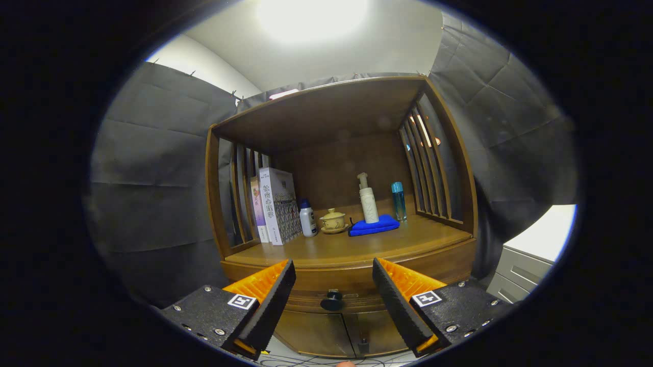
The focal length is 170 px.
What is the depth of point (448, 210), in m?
0.32
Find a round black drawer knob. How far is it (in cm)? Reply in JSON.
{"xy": [332, 304], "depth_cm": 21.3}
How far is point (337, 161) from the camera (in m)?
0.61
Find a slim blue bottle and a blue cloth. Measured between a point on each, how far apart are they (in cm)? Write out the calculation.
Slim blue bottle: at (398, 187), depth ≈ 47.7 cm
Blue cloth: at (386, 225), depth ≈ 42.2 cm
Gap in the image plane ≈ 12.8 cm
Depth gap = 47.7 − 42.2 = 5.5 cm
Straight-line distance = √(gap in the image plane² + depth gap²) = √(12.8² + 5.5²) = 13.9 cm
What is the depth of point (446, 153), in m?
0.88
